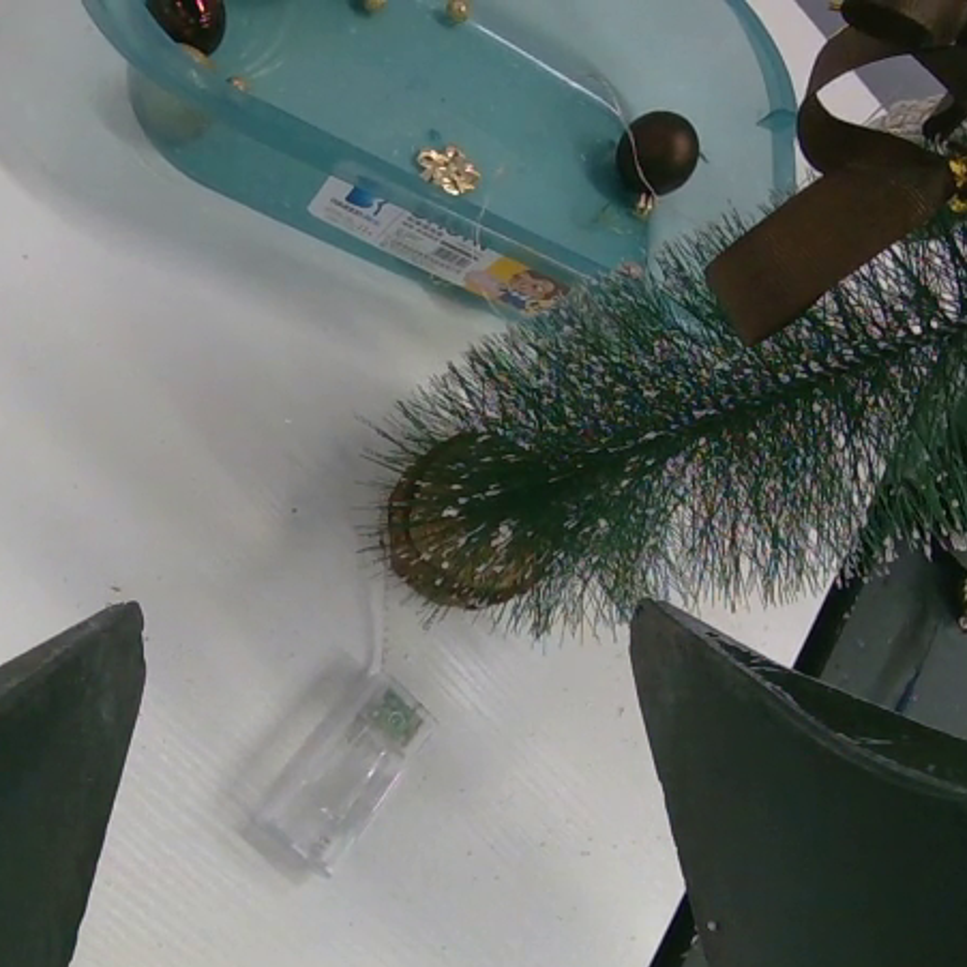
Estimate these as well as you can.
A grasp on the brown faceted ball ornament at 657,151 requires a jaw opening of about 46mm.
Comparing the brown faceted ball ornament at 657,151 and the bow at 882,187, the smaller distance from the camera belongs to the bow.
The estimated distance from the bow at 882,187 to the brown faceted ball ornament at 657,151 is 356mm.
